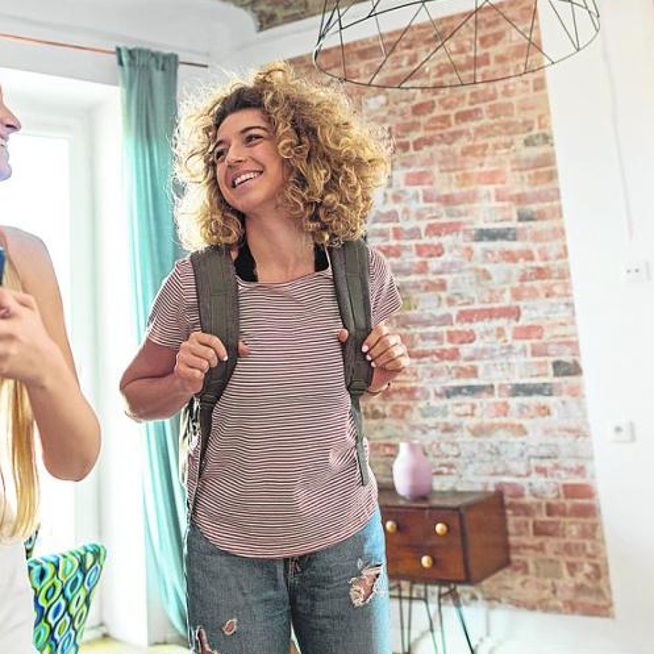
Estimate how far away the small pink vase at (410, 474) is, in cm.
360.5
